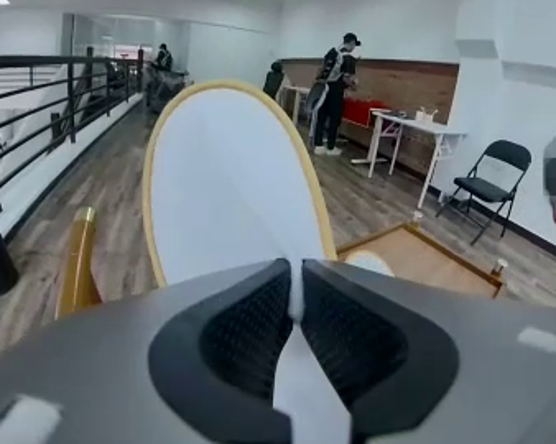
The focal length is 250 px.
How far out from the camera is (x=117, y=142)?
8.593ft

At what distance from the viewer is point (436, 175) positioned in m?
2.324

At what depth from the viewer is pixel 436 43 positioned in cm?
192.6

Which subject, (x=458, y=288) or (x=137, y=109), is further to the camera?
(x=137, y=109)

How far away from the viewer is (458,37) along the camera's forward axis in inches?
59.70

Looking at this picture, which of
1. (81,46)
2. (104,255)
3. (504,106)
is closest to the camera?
(104,255)

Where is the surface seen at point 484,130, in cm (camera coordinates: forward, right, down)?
(175.9, 192.0, -71.2)

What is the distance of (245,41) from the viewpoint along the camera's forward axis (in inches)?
188.61

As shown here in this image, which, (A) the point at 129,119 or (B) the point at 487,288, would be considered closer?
(B) the point at 487,288

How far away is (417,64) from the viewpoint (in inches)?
89.67

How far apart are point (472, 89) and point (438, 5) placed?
1127 millimetres

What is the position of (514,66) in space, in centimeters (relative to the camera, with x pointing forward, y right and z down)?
(133.0, 209.4, -117.9)

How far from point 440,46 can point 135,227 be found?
3.298m

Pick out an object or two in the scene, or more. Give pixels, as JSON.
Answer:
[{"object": "held slipper", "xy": [232, 181]}]

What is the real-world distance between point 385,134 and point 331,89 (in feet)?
2.941

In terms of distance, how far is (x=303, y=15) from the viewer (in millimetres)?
3968

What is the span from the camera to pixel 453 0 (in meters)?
1.534

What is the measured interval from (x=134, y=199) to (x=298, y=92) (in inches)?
144.23
